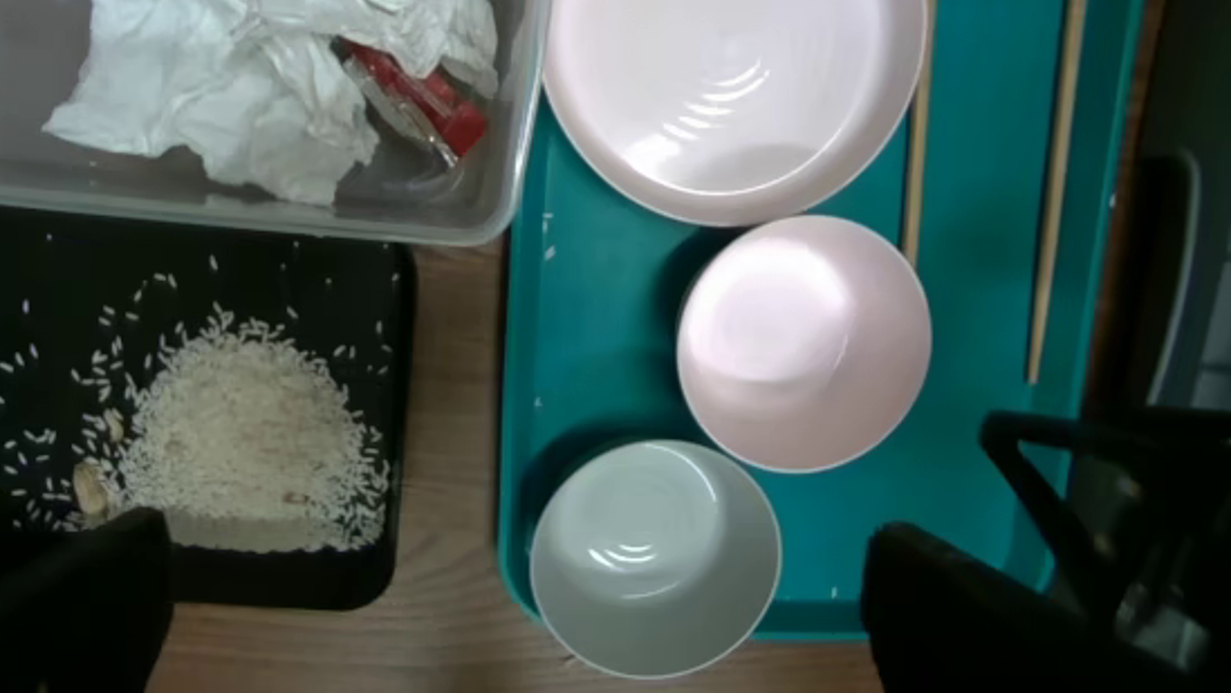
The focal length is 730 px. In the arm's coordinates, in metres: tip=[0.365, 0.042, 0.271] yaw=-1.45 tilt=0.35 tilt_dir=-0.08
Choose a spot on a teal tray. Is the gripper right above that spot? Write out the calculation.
Teal tray: at (606, 263)
Where the gripper would land: (480, 298)
Error right in the image ≈ 0.064 m
Error up in the image ≈ 0.018 m
Image right, in the arm's axes = (cos(yaw), sin(yaw)) = (cos(-1.45), sin(-1.45)) = (0.121, -0.993)
Image up, in the arm's axes = (-sin(yaw), cos(yaw)) = (0.993, 0.121)
Move = error right × image right + error up × image up = 0.064 × (0.121, -0.993) + 0.018 × (0.993, 0.121) = (0.026, -0.061) m
Target = tip + move = (0.365, 0.042) + (0.026, -0.061) = (0.391, -0.019) m
Distance to move = √(0.026² + (-0.061)²) = 0.066 m
Lined up (within 0.02 m)? 0.066 ≥ 0.02, so no
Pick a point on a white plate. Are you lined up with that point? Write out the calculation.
White plate: at (741, 19)
Where the gripper would land: (480, 298)
Error right in the image ≈ 0.125 m
Error up in the image ≈ 0.138 m
Image right, in the arm's axes = (cos(yaw), sin(yaw)) = (cos(-1.45), sin(-1.45)) = (0.121, -0.993)
Image up, in the arm's axes = (-sin(yaw), cos(yaw)) = (0.993, 0.121)
Move = error right × image right + error up × image up = 0.125 × (0.121, -0.993) + 0.138 × (0.993, 0.121) = (0.152, -0.107) m
Target = tip + move = (0.365, 0.042) + (0.152, -0.107) = (0.517, -0.065) m
Distance to move = √(0.152² + (-0.107)²) = 0.186 m
Lined up (within 0.02 m)? 0.186 ≥ 0.02, so no
